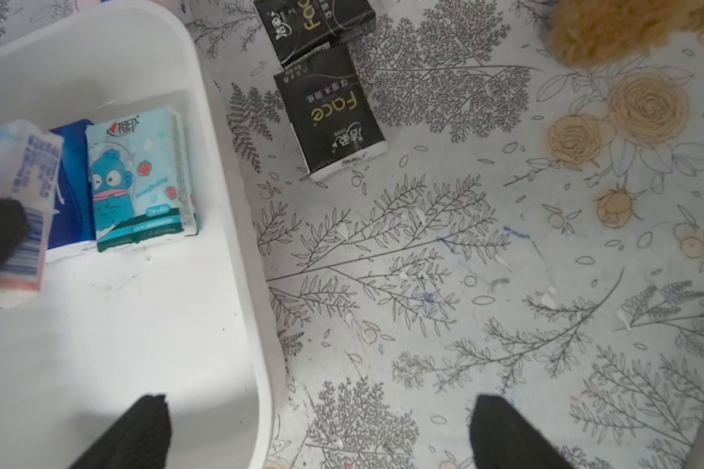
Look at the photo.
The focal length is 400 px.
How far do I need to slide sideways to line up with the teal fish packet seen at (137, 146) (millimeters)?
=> 108 left
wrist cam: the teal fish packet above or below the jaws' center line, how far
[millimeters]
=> 5 up
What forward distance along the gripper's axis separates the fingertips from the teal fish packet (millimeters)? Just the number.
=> 155
